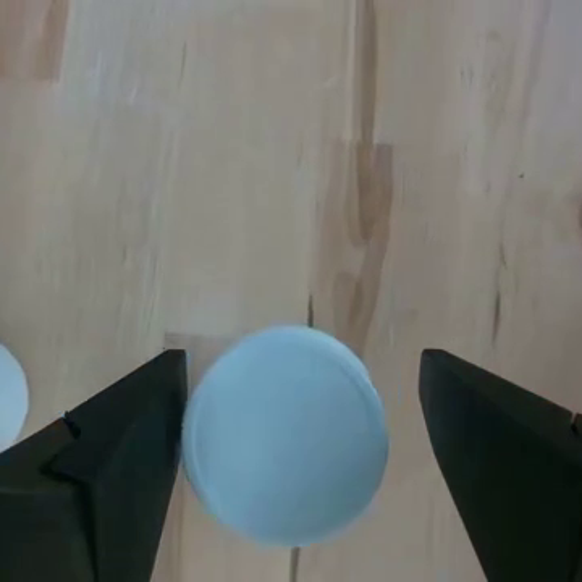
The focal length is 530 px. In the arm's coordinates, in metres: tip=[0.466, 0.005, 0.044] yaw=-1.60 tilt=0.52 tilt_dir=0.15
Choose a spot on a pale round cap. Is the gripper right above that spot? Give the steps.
Pale round cap: at (285, 430)
Where the gripper would land: (316, 376)
Error right in the image ≈ -0.005 m
Error up in the image ≈ -0.009 m
Image right, in the arm's axes = (cos(yaw), sin(yaw)) = (cos(-1.60), sin(-1.60)) = (-0.029, -1.000)
Image up, in the arm's axes = (-sin(yaw), cos(yaw)) = (1.000, -0.029)
Move = error right · image right + error up · image up = -0.005 · (-0.029, -1.000) + (-0.009) · (1.000, -0.029) = (-0.009, 0.005) m
New position = tip + move = (0.466, 0.005) + (-0.009, 0.005) = (0.457, 0.010) m
Distance to move = √((-0.009)² + 0.005²) = 0.010 m
Lined up (within 0.02 m)? 0.010 < 0.02, so yes
